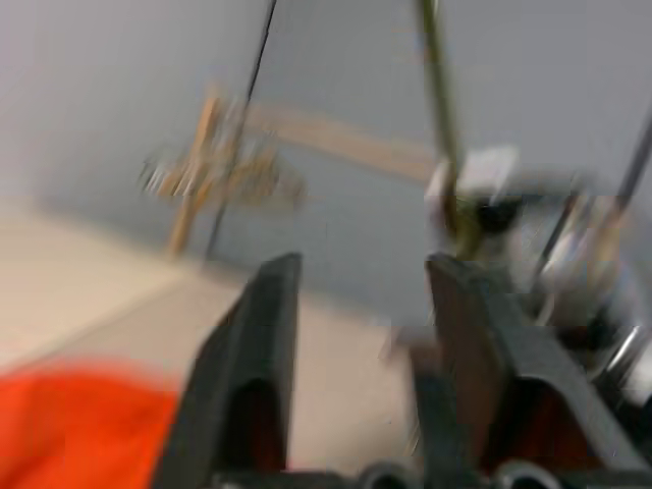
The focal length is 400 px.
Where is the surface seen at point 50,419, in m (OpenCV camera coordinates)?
(-0.186, 0.119, 0.270)

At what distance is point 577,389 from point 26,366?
16.76 inches

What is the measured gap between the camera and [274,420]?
0.076m

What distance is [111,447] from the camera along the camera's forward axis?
27.6 cm

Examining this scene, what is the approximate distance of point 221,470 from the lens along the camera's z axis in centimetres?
6.1

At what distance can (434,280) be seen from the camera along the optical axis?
0.330 ft

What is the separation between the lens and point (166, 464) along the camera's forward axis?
0.200 ft

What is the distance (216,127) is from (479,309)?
754 mm

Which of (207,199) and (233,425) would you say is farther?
(207,199)

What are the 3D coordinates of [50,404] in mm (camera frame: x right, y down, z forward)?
(-192, 113, 279)

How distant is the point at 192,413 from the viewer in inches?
2.75

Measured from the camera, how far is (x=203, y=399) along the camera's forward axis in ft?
0.233

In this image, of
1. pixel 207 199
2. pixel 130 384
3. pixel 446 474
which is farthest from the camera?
pixel 207 199

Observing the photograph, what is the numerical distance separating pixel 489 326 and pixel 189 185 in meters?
0.642

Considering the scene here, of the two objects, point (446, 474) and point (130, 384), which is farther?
point (130, 384)

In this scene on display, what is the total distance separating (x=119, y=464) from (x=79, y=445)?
0.098ft

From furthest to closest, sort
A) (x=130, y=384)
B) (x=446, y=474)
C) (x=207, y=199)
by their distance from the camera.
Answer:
(x=207, y=199)
(x=130, y=384)
(x=446, y=474)

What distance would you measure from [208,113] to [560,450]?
30.34 inches

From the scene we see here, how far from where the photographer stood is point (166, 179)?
0.651 m

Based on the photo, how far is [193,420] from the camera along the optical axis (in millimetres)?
68

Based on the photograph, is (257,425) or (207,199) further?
(207,199)

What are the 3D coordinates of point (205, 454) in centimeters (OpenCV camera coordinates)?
(-1.8, 3.2, 6.1)

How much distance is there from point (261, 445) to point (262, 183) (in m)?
0.787
